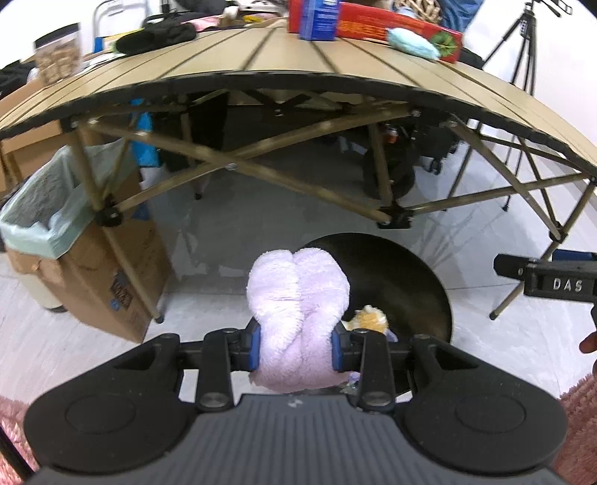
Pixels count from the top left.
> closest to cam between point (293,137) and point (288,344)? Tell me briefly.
Point (293,137) and point (288,344) differ in depth, and the closer of them is point (288,344).
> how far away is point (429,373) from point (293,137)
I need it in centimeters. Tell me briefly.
The distance of point (293,137) from point (429,373) is about 25.1 centimeters.
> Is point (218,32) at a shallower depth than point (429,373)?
nope
